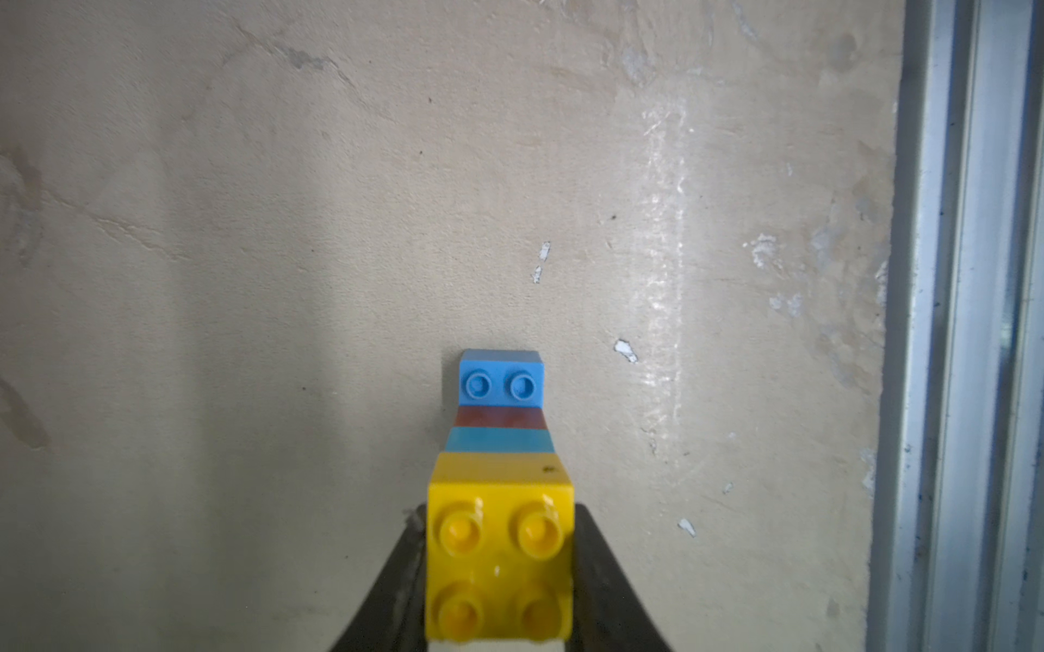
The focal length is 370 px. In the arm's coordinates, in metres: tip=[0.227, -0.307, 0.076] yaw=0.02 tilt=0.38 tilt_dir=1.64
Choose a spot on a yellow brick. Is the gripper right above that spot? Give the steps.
Yellow brick: pixel (499, 570)
Where the gripper would land: (505, 522)
Gap right in the image ≈ 0.000 m
Gap up in the image ≈ 0.004 m
Image right, in the arm's axes = (cos(yaw), sin(yaw)) = (cos(0.02), sin(0.02)) = (1.000, 0.020)
Image up, in the arm's axes = (-sin(yaw), cos(yaw)) = (-0.020, 1.000)
Move = gap right × image right + gap up × image up = 0.000 × (1.000, 0.020) + 0.004 × (-0.020, 1.000) = (0.000, 0.004) m
New position = tip + move = (0.227, -0.307) + (0.000, 0.004) = (0.227, -0.303) m
Distance to move = √(0.000² + 0.004²) = 0.004 m
Lined up (within 0.02 m)? 0.004 < 0.02, so yes
